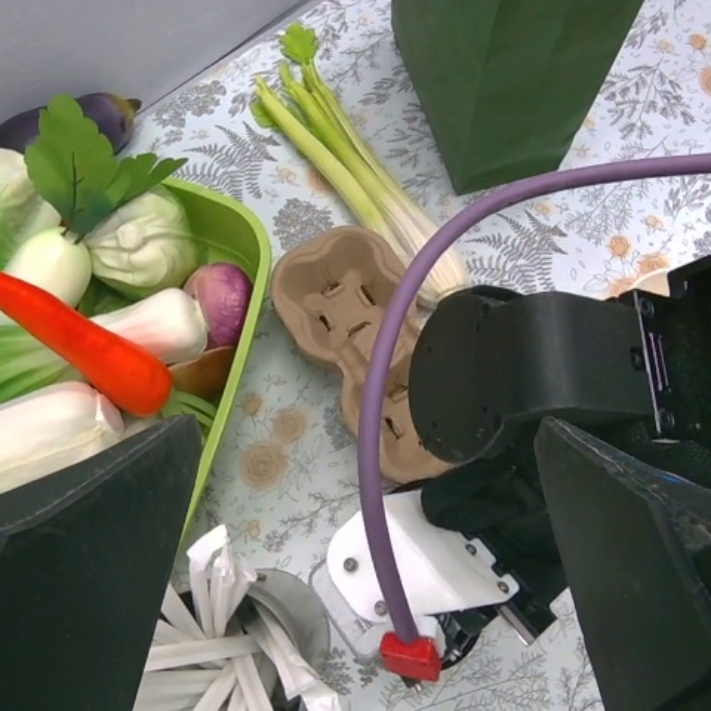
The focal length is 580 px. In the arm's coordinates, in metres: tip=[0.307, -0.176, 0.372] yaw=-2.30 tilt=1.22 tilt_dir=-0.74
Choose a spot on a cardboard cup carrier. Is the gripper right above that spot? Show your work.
Cardboard cup carrier: pixel (341, 311)
Going straight down, the gripper lands at: (365, 523)
Offset right in the picture ≈ -0.022 m
Offset up in the picture ≈ 0.167 m
Picture right, in the arm's axes = (cos(yaw), sin(yaw)) = (cos(-2.30), sin(-2.30)) = (-0.666, -0.746)
Picture up, in the arm's axes = (-sin(yaw), cos(yaw)) = (0.746, -0.666)
Move = offset right × picture right + offset up × picture up = -0.022 × (-0.666, -0.746) + 0.167 × (0.746, -0.666) = (0.139, -0.095) m
Goal = tip + move = (0.307, -0.176) + (0.139, -0.095) = (0.446, -0.271) m
Length of the move = √(0.139² + (-0.095)²) = 0.168 m
Lined up (within 0.02 m)? 0.168 ≥ 0.02, so no
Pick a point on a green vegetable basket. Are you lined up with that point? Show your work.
Green vegetable basket: pixel (245, 252)
Going straight down, the gripper lands at: (365, 523)
Offset right in the picture ≈ -0.112 m
Offset up in the picture ≈ 0.233 m
Picture right, in the arm's axes = (cos(yaw), sin(yaw)) = (cos(-2.30), sin(-2.30)) = (-0.666, -0.746)
Picture up, in the arm's axes = (-sin(yaw), cos(yaw)) = (0.746, -0.666)
Move = offset right × picture right + offset up × picture up = -0.112 × (-0.666, -0.746) + 0.233 × (0.746, -0.666) = (0.248, -0.072) m
Goal = tip + move = (0.307, -0.176) + (0.248, -0.072) = (0.555, -0.248) m
Length of the move = √(0.248² + (-0.072)²) = 0.258 m
Lined up (within 0.02 m)? 0.258 ≥ 0.02, so no
